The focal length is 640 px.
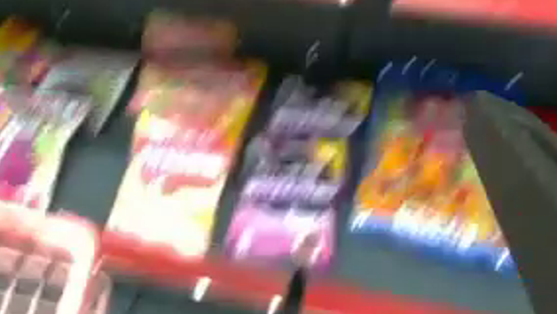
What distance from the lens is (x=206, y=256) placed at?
0.67 m

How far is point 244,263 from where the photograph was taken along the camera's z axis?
66.1 centimetres

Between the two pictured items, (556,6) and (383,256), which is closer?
(556,6)

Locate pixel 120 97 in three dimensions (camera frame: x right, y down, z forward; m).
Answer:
(-0.198, -0.074, 0.775)

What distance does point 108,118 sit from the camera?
75.1cm

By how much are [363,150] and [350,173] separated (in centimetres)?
3.3

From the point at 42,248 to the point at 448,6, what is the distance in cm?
30.2

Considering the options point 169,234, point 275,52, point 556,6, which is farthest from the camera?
point 275,52

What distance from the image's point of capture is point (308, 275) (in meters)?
0.66

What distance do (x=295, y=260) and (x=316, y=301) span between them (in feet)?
0.16

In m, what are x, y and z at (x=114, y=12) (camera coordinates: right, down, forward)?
(-0.216, -0.190, 0.814)

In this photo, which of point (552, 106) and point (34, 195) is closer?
point (34, 195)

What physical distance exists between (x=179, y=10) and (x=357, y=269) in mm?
384

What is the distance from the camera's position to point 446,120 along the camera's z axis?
0.75 m

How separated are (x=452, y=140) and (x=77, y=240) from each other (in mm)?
454

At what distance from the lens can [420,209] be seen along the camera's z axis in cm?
68.3

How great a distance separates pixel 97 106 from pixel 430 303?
16.91 inches

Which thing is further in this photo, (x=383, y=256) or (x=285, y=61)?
(x=285, y=61)

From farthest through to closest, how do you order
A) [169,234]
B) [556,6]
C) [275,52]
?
[275,52]
[169,234]
[556,6]

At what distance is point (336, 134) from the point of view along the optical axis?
2.455 feet

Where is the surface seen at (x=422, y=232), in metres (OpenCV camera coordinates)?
(0.140, 0.076, 0.669)

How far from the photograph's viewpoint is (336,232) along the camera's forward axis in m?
0.69

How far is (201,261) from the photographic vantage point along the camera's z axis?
2.187 ft
